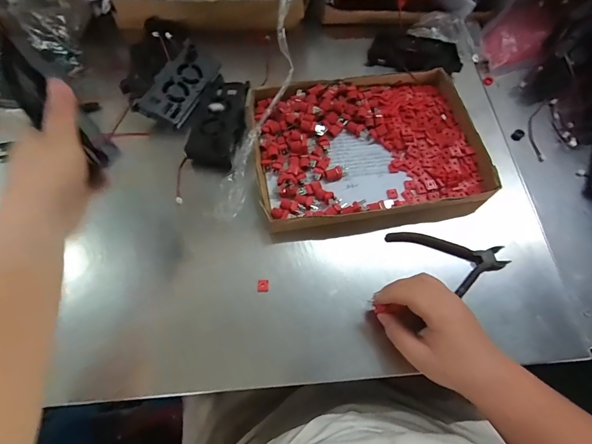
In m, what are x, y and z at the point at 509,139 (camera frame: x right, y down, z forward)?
(0.332, -0.129, 0.538)

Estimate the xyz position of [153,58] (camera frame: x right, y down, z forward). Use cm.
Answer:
(-23.3, -26.9, 58.8)

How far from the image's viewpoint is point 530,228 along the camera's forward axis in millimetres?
509

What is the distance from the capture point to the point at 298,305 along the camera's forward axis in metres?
0.621

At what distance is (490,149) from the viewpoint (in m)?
0.553

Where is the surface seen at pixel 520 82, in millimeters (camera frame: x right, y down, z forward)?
(388, -239, 592)

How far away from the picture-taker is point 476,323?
34.2 centimetres

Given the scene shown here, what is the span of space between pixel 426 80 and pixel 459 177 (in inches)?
7.06

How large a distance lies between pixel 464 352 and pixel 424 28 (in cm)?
56.6

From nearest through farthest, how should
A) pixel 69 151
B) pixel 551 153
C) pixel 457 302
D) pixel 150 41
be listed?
pixel 69 151 < pixel 457 302 < pixel 551 153 < pixel 150 41

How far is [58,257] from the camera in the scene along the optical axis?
0.324 m

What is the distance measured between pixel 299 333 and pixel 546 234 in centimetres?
41.2

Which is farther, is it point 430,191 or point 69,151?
point 430,191

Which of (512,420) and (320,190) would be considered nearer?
(512,420)

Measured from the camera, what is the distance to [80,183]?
12.85 inches

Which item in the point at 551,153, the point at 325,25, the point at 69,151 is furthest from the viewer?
the point at 325,25

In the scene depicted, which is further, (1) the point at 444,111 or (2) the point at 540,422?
(1) the point at 444,111

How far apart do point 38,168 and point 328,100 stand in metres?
0.373

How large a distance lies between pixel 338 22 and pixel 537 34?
386 mm

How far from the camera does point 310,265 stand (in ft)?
2.032

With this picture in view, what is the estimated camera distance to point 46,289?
0.317 metres

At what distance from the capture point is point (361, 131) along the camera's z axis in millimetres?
520

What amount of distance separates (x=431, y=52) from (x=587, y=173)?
0.306m
